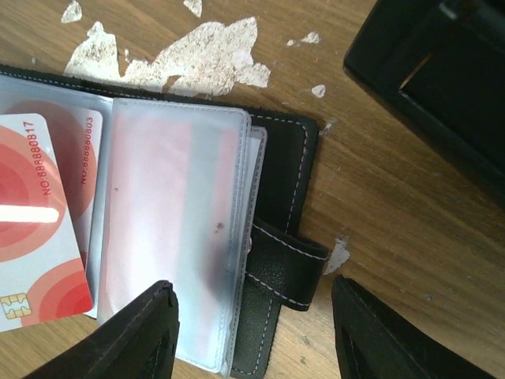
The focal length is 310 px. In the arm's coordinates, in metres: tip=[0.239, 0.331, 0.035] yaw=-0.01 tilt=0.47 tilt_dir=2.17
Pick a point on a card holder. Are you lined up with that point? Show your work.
Card holder: at (289, 150)
Going straight down, the gripper lands at: (261, 288)
Offset right in the picture ≈ 0.008 m
Offset up in the picture ≈ 0.046 m
Picture right, in the arm's axes = (cos(yaw), sin(yaw)) = (cos(-0.01), sin(-0.01)) = (1.000, -0.010)
Picture up, in the arm's axes = (-sin(yaw), cos(yaw)) = (0.010, 1.000)
Move = offset right · picture right + offset up · picture up = 0.008 · (1.000, -0.010) + 0.046 · (0.010, 1.000) = (0.008, 0.046) m
New position = tip + move = (0.239, 0.331) + (0.008, 0.046) = (0.247, 0.377) m
Distance to move = √(0.008² + 0.046²) = 0.047 m
Lined up (within 0.02 m)? 0.047 ≥ 0.02, so no
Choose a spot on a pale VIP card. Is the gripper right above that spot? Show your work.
Pale VIP card: at (43, 276)
Going straight down, the gripper lands at: (261, 288)
Offset right in the picture ≈ -0.092 m
Offset up in the picture ≈ -0.003 m
Picture right, in the arm's axes = (cos(yaw), sin(yaw)) = (cos(-0.01), sin(-0.01)) = (1.000, -0.010)
Picture up, in the arm's axes = (-sin(yaw), cos(yaw)) = (0.010, 1.000)
Move = offset right · picture right + offset up · picture up = -0.092 · (1.000, -0.010) + (-0.003) · (0.010, 1.000) = (-0.092, -0.002) m
New position = tip + move = (0.239, 0.331) + (-0.092, -0.002) = (0.147, 0.329) m
Distance to move = √((-0.092)² + (-0.002)²) = 0.092 m
Lined up (within 0.02 m)? 0.092 ≥ 0.02, so no
